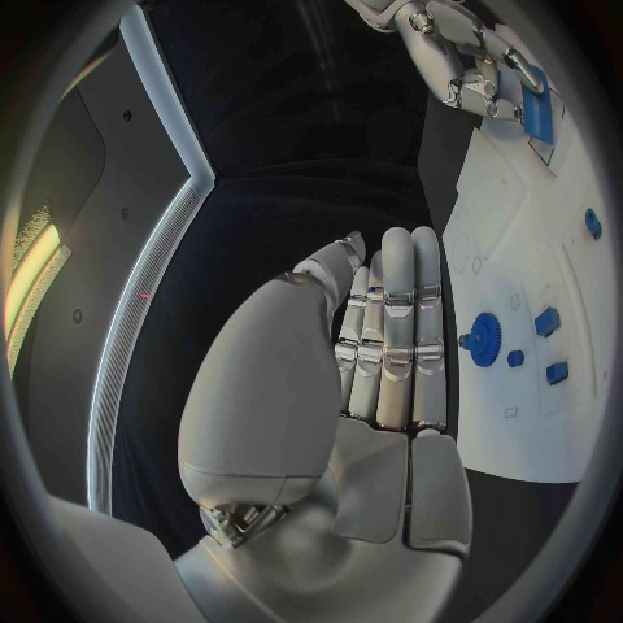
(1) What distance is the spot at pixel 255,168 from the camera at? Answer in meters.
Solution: 1.255
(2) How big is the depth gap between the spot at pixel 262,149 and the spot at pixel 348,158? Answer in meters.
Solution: 0.188
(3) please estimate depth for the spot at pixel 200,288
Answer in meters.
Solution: 0.883
